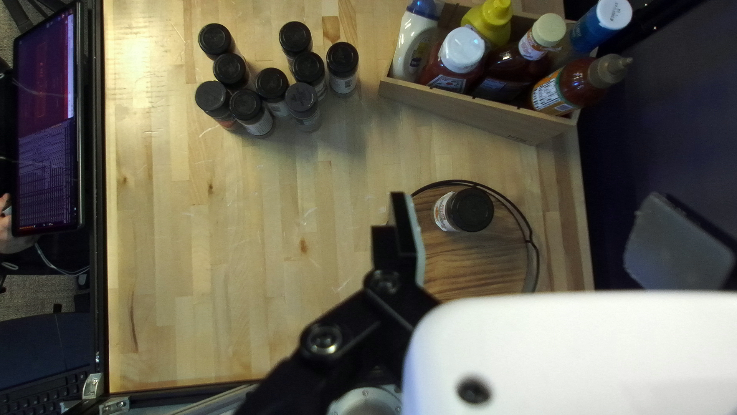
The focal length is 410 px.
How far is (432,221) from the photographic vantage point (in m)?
0.622

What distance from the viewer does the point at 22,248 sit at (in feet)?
2.755

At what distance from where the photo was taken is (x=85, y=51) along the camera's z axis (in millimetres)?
631

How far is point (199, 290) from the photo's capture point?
2.055 feet

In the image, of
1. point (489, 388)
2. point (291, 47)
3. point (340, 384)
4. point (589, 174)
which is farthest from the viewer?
point (589, 174)

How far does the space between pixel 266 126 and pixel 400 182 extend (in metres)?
0.224

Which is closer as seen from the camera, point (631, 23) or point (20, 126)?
point (20, 126)

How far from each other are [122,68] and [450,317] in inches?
29.06

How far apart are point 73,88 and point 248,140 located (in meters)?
0.275

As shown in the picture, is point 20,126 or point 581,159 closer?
point 20,126

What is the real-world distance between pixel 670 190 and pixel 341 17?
24.52 inches

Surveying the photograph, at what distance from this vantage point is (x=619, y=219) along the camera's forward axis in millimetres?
799

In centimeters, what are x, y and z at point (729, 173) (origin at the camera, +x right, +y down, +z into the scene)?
(52.9, -4.2, 58.3)

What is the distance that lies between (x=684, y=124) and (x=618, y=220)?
21.9 centimetres

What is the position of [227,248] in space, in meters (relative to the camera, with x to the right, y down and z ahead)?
(-0.211, 0.072, 0.633)

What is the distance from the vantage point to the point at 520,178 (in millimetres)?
657

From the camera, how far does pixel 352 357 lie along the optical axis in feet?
0.320

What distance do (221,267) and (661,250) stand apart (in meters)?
0.595

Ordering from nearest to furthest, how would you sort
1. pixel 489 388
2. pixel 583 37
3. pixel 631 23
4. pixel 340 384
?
pixel 489 388 < pixel 340 384 < pixel 583 37 < pixel 631 23

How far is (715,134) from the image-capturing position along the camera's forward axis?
0.602 m

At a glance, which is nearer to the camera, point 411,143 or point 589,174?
point 411,143

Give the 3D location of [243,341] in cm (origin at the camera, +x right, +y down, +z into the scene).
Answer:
(-18.4, 21.3, 62.3)

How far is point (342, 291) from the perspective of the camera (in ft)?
2.079
